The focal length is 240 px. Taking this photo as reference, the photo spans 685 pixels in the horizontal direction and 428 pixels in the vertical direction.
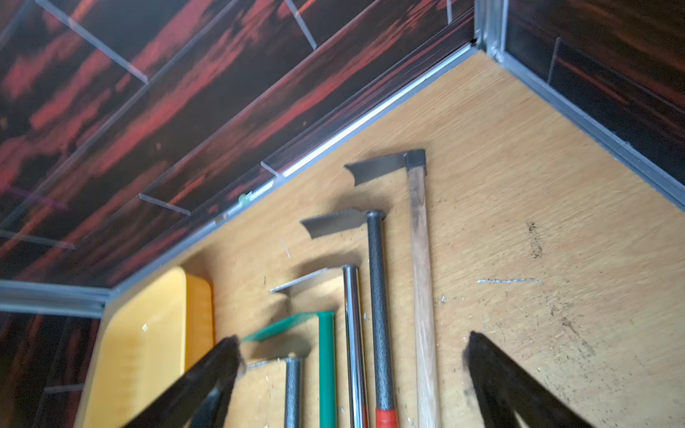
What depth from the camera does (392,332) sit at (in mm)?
322

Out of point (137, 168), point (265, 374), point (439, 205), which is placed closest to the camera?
point (439, 205)

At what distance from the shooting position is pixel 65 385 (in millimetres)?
608

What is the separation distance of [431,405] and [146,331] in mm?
611

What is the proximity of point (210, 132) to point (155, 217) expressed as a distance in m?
0.274

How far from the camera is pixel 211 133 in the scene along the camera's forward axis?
44.1 cm

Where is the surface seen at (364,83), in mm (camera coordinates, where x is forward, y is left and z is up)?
(469, -35, 236)

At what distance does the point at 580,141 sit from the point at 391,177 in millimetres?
249

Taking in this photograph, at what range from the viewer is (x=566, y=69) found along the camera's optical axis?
0.354 meters

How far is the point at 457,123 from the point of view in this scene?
397mm

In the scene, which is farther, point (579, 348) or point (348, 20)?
point (348, 20)

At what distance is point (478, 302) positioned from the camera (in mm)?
289

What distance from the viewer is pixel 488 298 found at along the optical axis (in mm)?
287

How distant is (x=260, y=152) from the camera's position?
1.684 ft

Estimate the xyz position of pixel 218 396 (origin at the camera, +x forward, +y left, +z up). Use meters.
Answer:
(0.086, 0.046, -0.062)

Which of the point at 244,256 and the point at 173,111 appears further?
the point at 244,256

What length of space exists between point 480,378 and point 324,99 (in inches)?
18.43

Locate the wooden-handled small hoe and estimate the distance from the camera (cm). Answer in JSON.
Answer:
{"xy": [420, 259], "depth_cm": 31.7}
